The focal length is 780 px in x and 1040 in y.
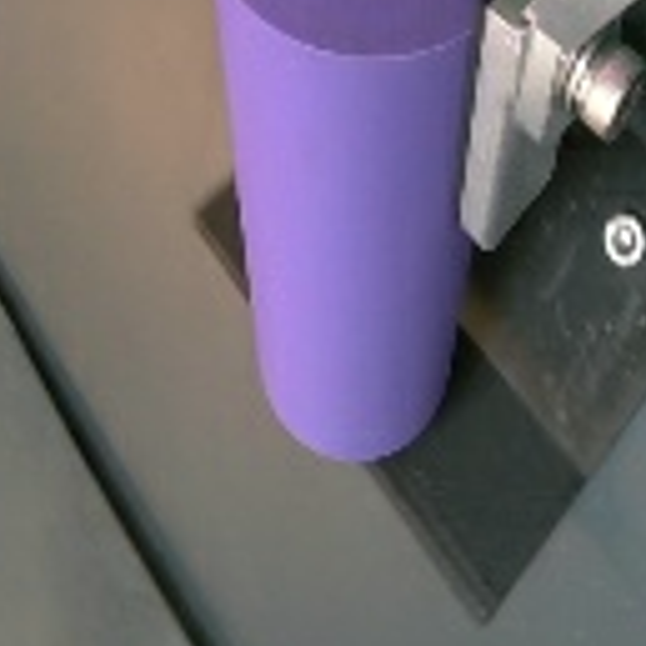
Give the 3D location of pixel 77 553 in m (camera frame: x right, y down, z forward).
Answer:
(-0.096, 0.067, 0.318)

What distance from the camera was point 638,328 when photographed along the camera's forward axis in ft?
0.642

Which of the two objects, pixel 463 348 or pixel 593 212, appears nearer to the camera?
pixel 593 212

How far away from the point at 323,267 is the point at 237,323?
142 mm

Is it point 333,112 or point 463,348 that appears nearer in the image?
point 333,112

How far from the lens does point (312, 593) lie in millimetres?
279

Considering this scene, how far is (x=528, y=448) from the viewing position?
0.212 meters

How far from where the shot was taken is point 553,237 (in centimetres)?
20.5

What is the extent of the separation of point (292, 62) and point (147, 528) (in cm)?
23.9

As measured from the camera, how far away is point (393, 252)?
5.48 inches

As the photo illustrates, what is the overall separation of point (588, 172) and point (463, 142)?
8.3cm

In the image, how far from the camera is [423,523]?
0.205m

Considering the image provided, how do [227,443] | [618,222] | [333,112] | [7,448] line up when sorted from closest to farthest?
[333,112] < [618,222] < [227,443] < [7,448]

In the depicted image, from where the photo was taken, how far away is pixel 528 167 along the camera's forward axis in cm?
12.8

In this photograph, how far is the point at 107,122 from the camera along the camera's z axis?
30.7cm

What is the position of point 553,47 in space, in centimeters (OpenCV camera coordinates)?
(3.0, -2.7, 9.8)

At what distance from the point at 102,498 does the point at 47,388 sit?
0.049 metres

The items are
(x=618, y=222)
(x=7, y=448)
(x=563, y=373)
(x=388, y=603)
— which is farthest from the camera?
(x=7, y=448)

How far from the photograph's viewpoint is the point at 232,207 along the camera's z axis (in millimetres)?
236

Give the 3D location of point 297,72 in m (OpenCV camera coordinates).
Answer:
(-0.004, -0.028, 0.115)

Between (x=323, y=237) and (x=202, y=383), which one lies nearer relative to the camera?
(x=323, y=237)

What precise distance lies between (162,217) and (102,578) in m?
0.109
